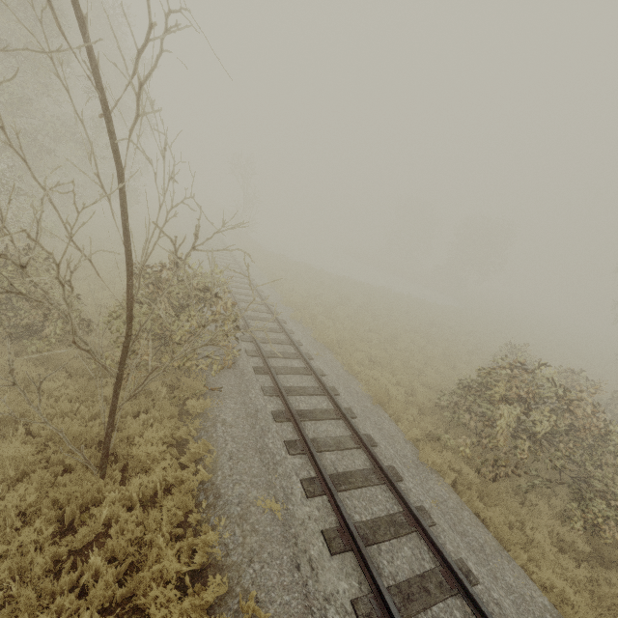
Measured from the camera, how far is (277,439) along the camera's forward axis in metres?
7.14

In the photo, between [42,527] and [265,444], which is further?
[265,444]

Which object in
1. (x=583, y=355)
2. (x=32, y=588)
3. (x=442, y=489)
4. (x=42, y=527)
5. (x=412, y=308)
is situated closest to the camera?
(x=32, y=588)

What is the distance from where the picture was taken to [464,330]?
2358cm

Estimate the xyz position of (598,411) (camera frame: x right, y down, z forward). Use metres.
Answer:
(7.65, 2.72, 8.17)

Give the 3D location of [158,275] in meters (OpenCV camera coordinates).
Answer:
(-3.95, -0.88, 8.12)

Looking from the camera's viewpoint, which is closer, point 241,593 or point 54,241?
point 241,593

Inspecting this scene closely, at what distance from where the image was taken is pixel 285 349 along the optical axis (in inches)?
455

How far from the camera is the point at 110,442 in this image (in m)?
5.37

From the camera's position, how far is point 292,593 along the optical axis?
4570 millimetres

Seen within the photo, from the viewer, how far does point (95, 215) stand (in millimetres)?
23391

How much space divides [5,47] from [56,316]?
6474 mm

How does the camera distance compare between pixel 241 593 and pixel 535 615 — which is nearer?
pixel 241 593

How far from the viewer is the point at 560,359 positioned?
2433cm

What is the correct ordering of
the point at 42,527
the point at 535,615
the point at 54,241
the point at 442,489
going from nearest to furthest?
the point at 42,527 < the point at 535,615 < the point at 442,489 < the point at 54,241

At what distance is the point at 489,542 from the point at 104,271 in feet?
55.0

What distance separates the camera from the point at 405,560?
17.6ft

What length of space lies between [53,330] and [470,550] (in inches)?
411

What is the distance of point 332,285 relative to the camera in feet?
79.6

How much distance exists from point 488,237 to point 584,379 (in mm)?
33097

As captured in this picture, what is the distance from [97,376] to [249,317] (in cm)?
622

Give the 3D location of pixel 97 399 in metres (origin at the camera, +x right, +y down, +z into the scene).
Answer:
(-4.97, 2.12, 7.24)
